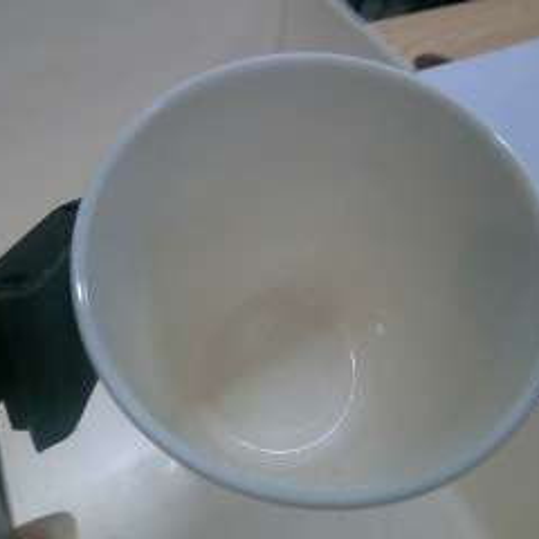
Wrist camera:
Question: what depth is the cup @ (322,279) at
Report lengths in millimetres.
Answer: 136 millimetres

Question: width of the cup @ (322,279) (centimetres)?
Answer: 7.8 centimetres

